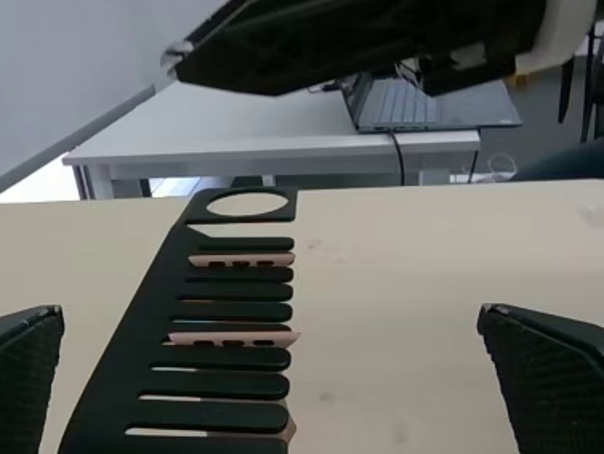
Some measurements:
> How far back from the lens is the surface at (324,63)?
18.6 centimeters
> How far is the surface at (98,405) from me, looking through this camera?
11.9 centimeters
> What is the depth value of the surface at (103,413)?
11.7 centimeters
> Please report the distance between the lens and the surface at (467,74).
20.1 centimeters
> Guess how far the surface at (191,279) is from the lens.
15.5 centimeters
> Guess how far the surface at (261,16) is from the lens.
17.8 centimeters
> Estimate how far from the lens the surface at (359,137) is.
99.1 centimeters
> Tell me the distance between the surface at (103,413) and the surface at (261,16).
11.5 centimeters
